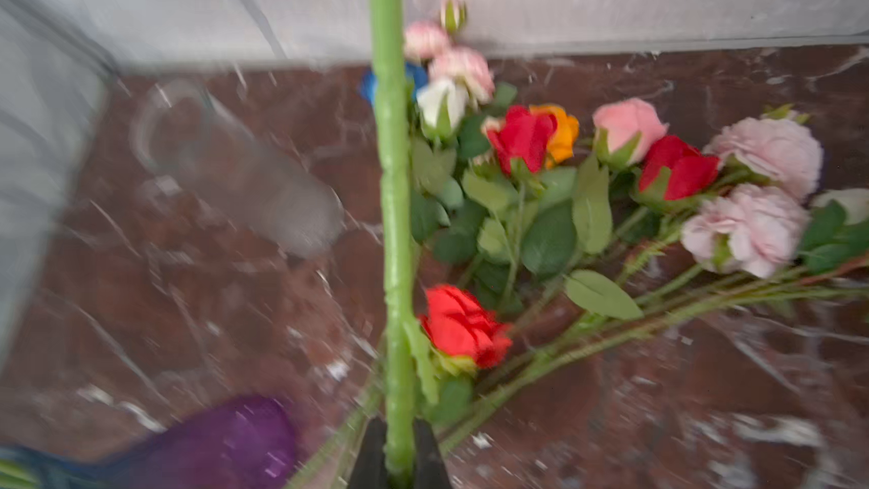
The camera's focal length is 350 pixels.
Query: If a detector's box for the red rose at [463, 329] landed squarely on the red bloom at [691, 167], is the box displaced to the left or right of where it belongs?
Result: Right
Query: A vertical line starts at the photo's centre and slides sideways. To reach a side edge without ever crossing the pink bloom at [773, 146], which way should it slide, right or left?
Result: Left
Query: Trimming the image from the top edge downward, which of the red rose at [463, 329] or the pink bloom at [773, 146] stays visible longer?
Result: The red rose
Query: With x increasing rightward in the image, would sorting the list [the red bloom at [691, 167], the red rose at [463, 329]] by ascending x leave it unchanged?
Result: No
